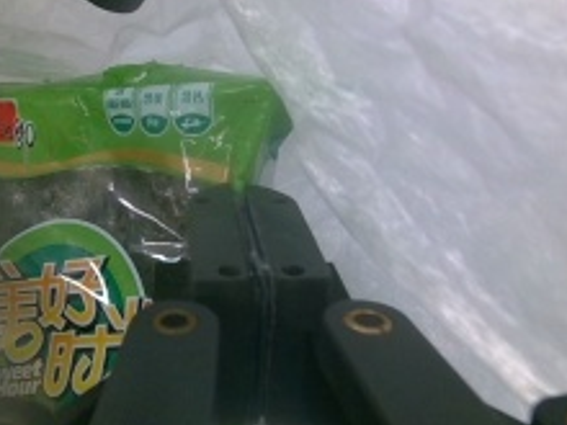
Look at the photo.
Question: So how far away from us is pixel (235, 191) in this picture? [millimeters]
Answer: 105 millimeters

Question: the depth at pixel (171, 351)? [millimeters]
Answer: 62 millimeters

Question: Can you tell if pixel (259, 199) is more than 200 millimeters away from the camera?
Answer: no

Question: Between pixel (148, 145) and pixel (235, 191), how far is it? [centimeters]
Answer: 3.1 centimeters

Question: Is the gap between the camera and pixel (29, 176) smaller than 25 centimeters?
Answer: yes

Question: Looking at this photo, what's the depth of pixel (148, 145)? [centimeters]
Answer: 12.4 centimeters

